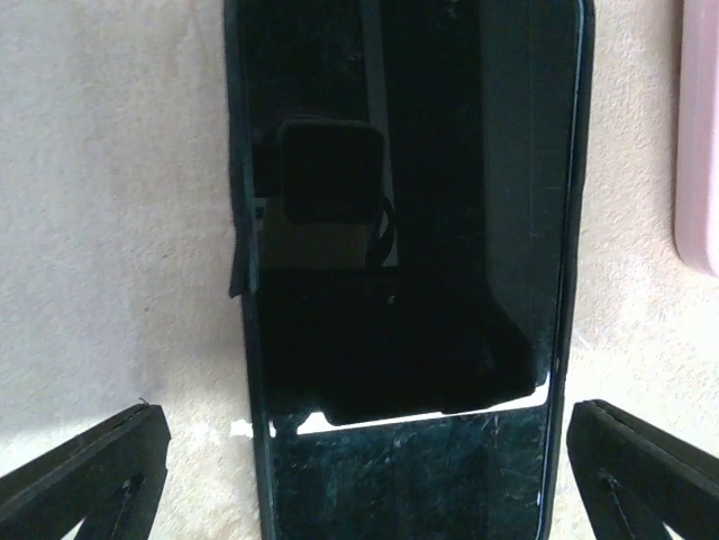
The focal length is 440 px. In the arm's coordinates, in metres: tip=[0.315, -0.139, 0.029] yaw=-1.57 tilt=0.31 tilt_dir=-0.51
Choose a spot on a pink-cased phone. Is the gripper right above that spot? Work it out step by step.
Pink-cased phone: pixel (698, 152)
Going straight down, the gripper lands at: (361, 407)
Gap right in the picture ≈ 0.085 m
Gap up in the picture ≈ 0.058 m
Picture right, in the arm's axes = (cos(yaw), sin(yaw)) = (cos(-1.57), sin(-1.57)) = (0.001, -1.000)
Picture up, in the arm's axes = (-sin(yaw), cos(yaw)) = (1.000, 0.001)
Move = gap right × picture right + gap up × picture up = 0.085 × (0.001, -1.000) + 0.058 × (1.000, 0.001) = (0.058, -0.085) m
New position = tip + move = (0.315, -0.139) + (0.058, -0.085) = (0.373, -0.224) m
Length of the move = √(0.058² + (-0.085)²) = 0.103 m
Lined up (within 0.02 m)? 0.103 ≥ 0.02, so no
